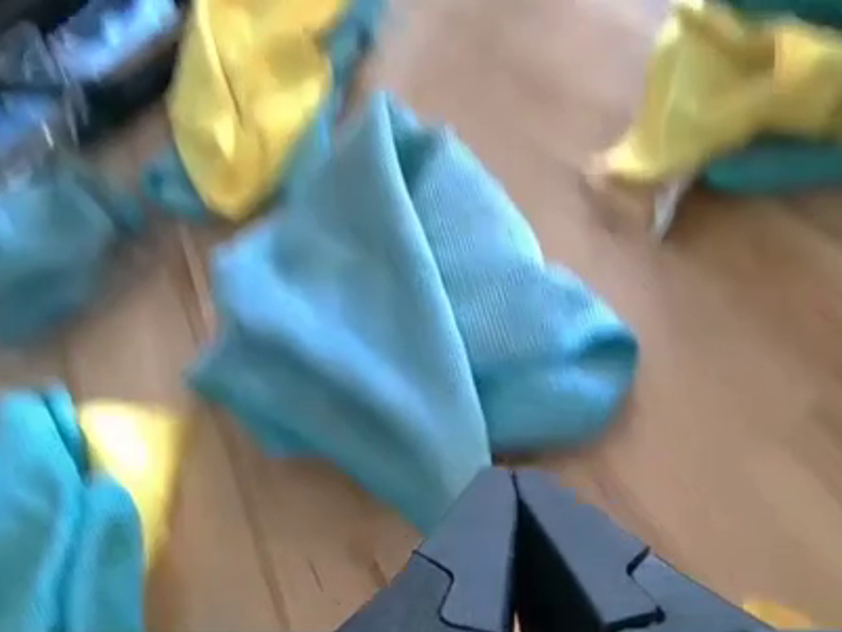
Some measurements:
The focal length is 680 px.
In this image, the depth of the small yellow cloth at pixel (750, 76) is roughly 266 mm.
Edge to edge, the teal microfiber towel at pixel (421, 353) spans 139 mm.
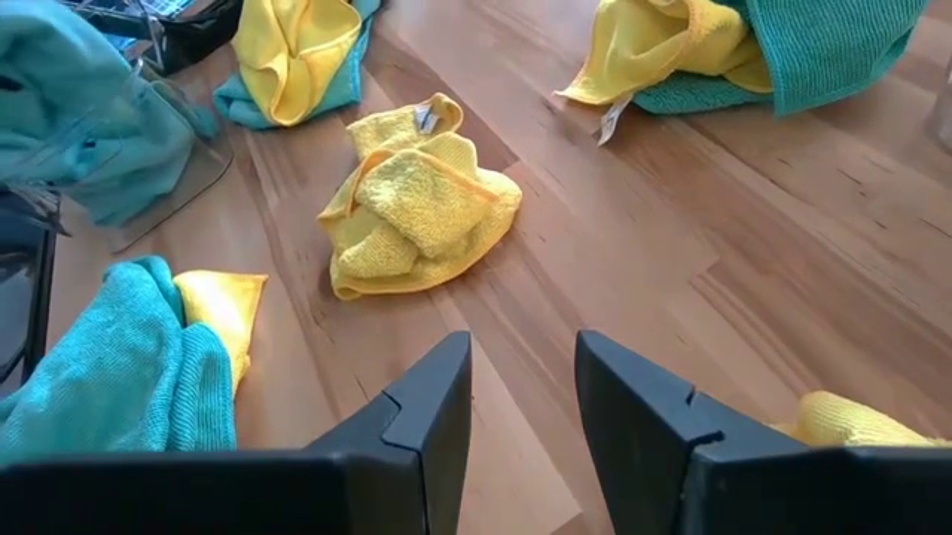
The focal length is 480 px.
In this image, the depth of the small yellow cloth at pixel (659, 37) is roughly 272 mm.
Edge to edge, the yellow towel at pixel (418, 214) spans 125 mm.
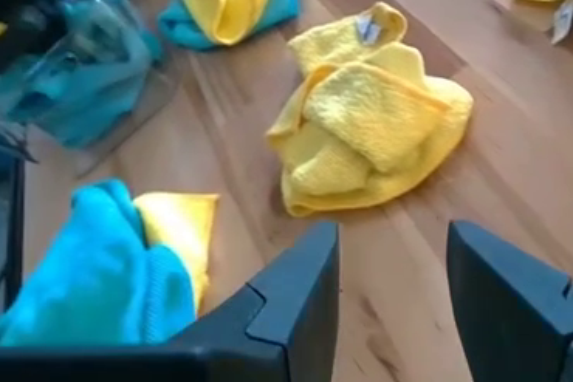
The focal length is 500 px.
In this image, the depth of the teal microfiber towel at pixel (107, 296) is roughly 299 mm.
